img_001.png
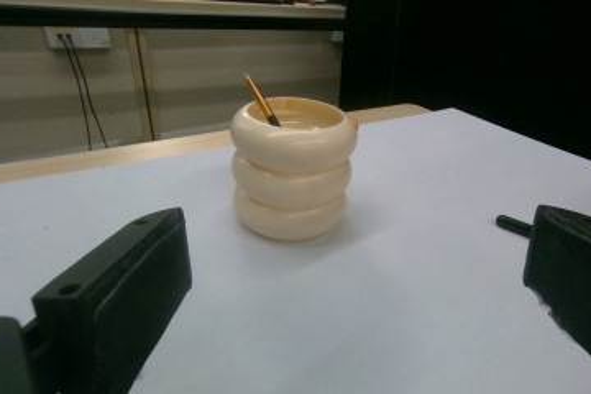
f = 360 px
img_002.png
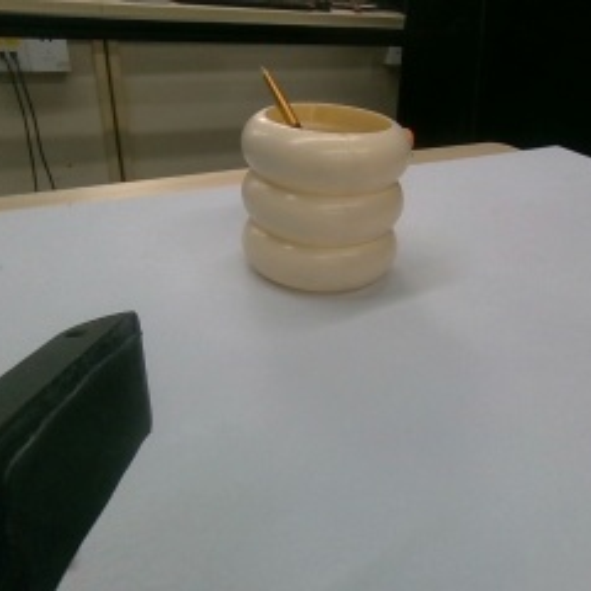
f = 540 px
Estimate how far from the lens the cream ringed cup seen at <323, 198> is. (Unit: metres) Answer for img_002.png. 0.302 m.
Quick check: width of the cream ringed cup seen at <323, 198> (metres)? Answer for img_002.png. 0.097 m
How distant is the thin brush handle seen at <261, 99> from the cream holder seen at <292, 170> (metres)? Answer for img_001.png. Looks like 0.076 m.
